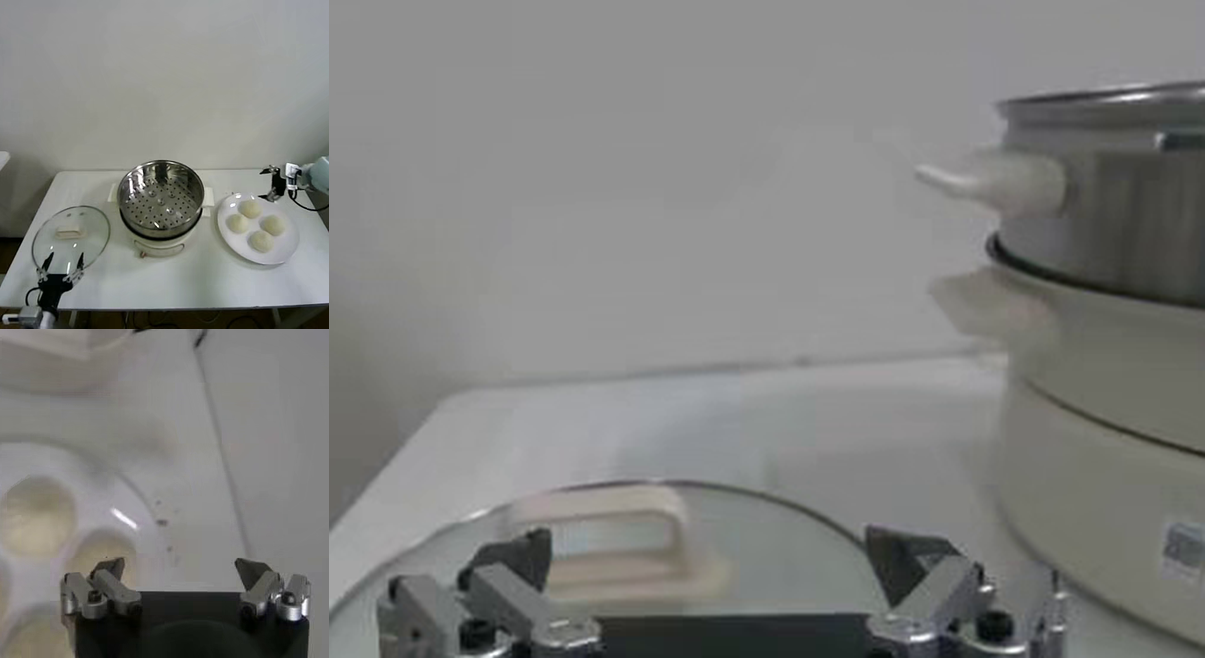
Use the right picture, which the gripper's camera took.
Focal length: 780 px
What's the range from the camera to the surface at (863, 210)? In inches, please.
About 26.9 in
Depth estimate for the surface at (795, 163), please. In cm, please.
About 66.7 cm
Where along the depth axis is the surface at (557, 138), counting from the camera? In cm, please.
About 64.3 cm
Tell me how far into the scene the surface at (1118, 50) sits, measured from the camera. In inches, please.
About 26.2 in
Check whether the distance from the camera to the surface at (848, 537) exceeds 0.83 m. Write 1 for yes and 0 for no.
0
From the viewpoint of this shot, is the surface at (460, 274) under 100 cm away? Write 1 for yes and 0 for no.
1
